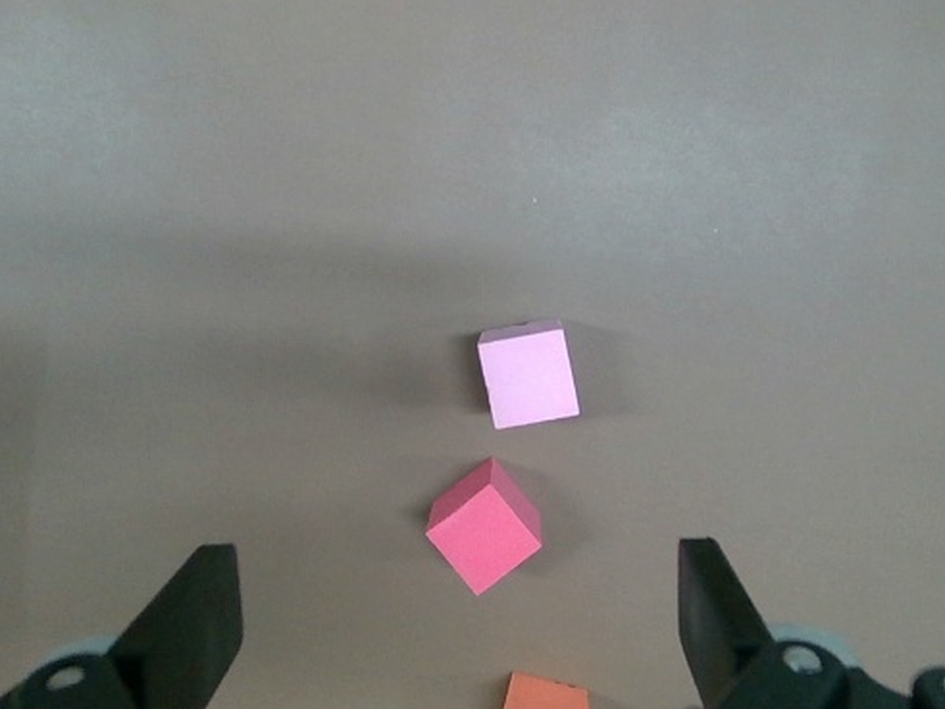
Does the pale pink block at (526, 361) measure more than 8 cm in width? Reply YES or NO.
NO
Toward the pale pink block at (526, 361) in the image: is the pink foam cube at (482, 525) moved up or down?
up
